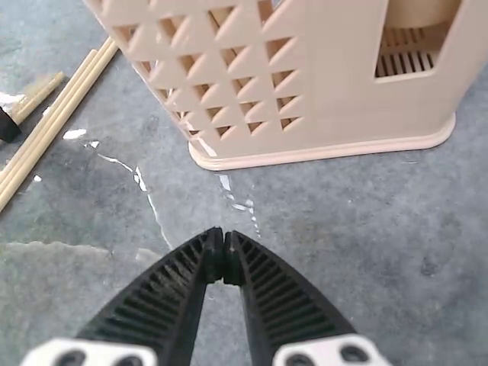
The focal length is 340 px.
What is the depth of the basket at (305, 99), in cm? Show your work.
Physical size ~ 13.0 cm
Edges: (147, 85), (470, 85)
Size in pixels = 470 - 147 = 323 px
Depth = focal length * physical size / size in pixels = 340 * 13.0 / 323 = 13.7 cm
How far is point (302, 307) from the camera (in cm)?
8.9
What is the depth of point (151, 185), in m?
0.204
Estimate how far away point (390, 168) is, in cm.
18.0
